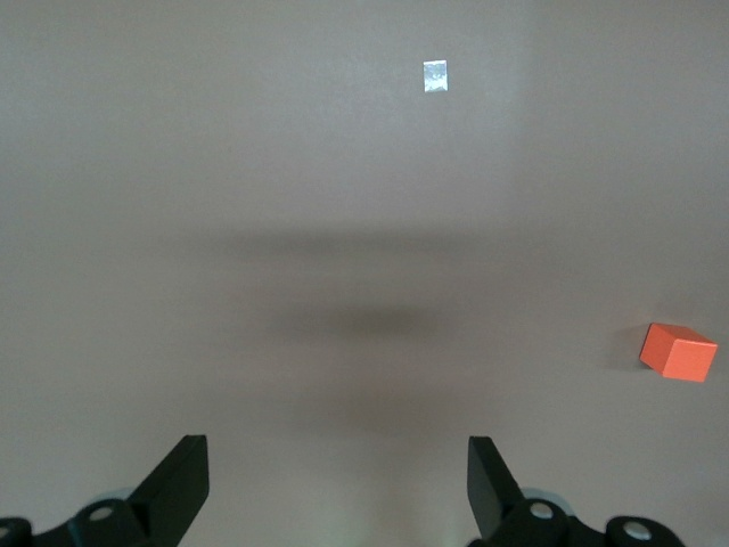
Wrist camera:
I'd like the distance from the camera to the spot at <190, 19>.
45.1 centimeters
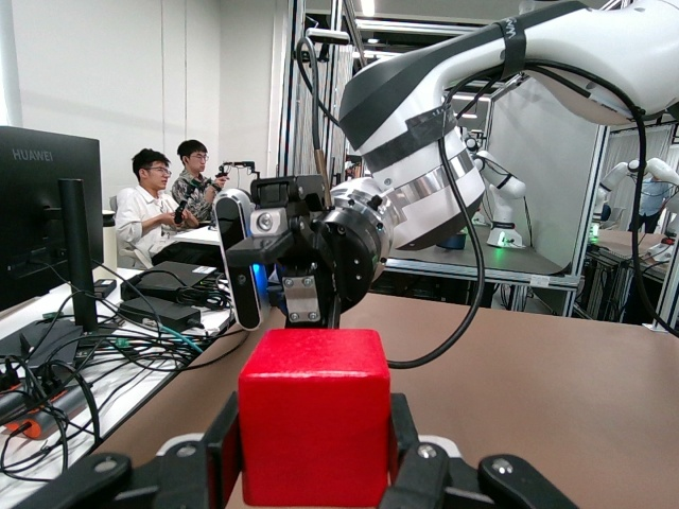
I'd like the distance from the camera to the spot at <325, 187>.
34.0 centimeters
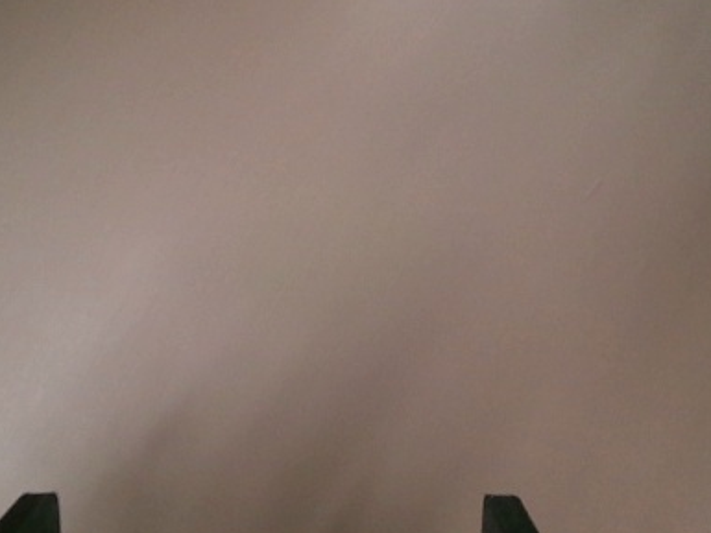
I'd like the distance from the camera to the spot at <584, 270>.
37.4 centimeters
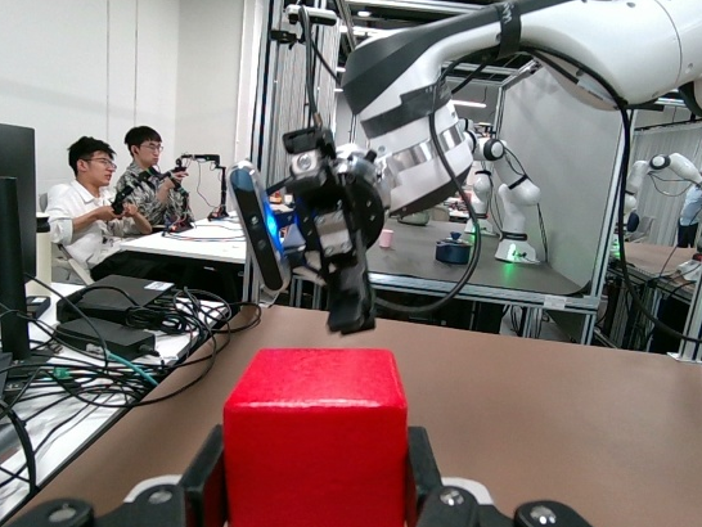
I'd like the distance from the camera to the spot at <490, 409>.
91.5 centimeters
